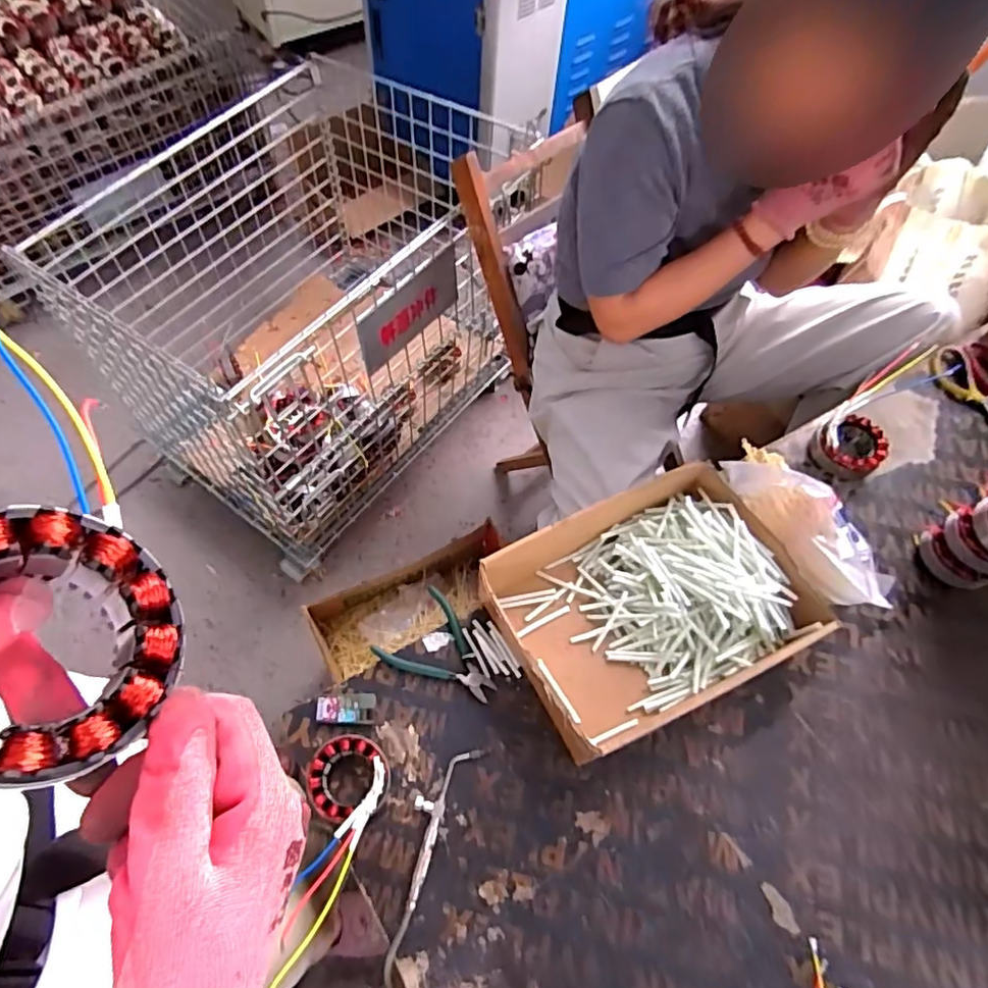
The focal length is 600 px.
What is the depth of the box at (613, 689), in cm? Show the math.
Edge pixels: (523, 670), (774, 538)
Real size across the line of sight ~ 33.4 cm
Size in the image = sqrt((774 - 523)**2 + (670 - 538)**2) = 284 px
Distance = focal length * real size / size in the image = 600 * 33.4 / 284 = 70.6 cm
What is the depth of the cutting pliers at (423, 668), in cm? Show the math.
Edge pixels: (371, 646), (487, 702)
Real size across the line of sight ~ 15.5 cm
Size in the image = sqrt((487 - 371)**2 + (702 - 646)**2) = 129 px
Distance = focal length * real size / size in the image = 600 * 15.5 / 129 = 72.1 cm
